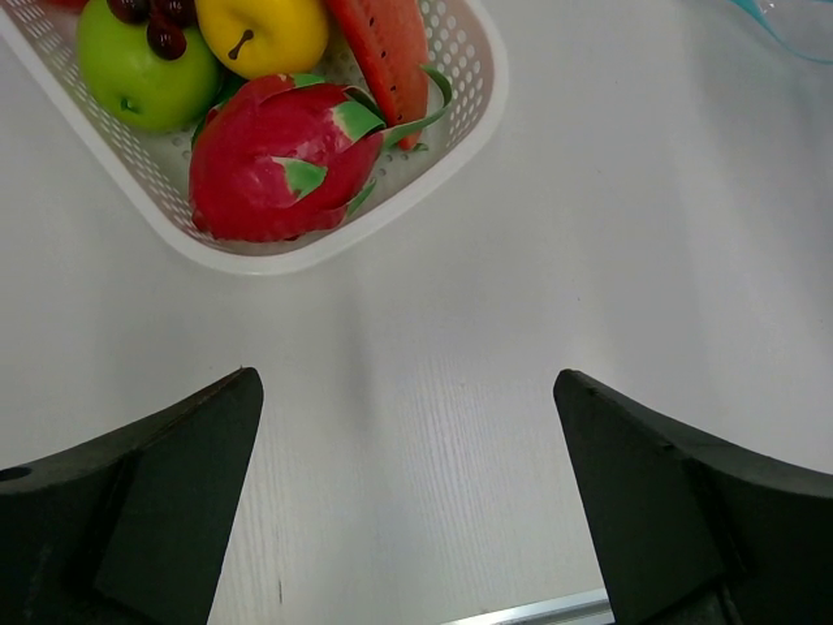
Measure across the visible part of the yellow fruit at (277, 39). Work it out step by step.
Real size: about 7.0 cm
Opposite edges: (204, 39), (327, 39)
Apparent size = 327 - 204 = 123 px
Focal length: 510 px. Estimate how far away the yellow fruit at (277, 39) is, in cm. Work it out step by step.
Depth = focal length * real size / apparent size = 510 * 7.0 / 123 = 29.0 cm
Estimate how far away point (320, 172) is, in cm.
27.6
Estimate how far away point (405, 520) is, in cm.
35.4
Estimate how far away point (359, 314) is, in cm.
36.6
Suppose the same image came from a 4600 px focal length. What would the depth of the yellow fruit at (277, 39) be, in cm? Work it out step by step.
Depth = focal length * real size / apparent size = 4600 * 7.0 / 123 = 261.8 cm
